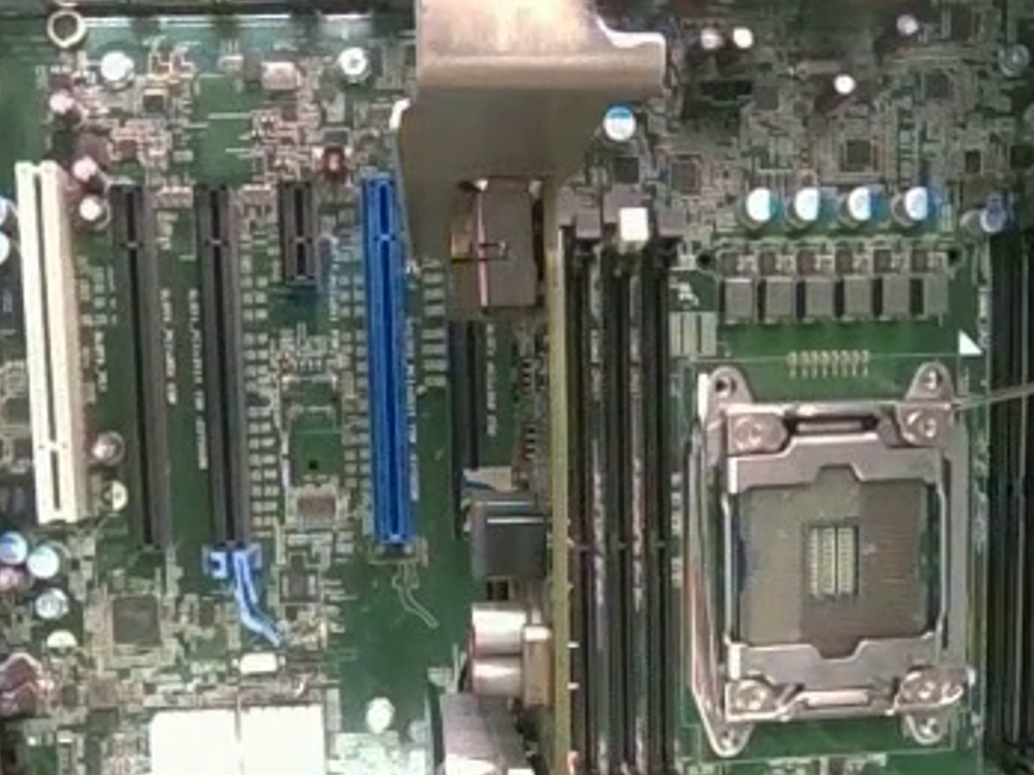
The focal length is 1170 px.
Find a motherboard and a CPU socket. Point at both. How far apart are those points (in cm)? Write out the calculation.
Motherboard: pixel (860, 250), depth ≈ 30.2 cm
CPU socket: pixel (827, 509), depth ≈ 30.6 cm
Offset across the image ≈ 6.7 cm
Depth offset = 30.6 - 30.2 = 0.4 cm
Distance = √(offset across the image² + depth offset²) = √(6.7² + 0.4²) = 6.7 cm
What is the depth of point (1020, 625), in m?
0.315
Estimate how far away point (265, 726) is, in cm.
30.1
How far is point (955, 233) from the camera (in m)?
0.304
